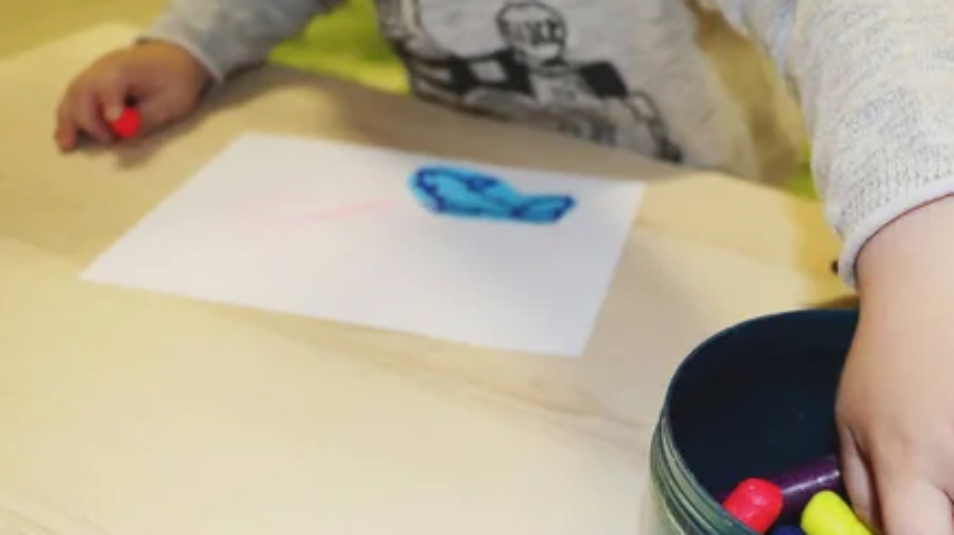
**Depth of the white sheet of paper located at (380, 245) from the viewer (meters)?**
0.871 metres.

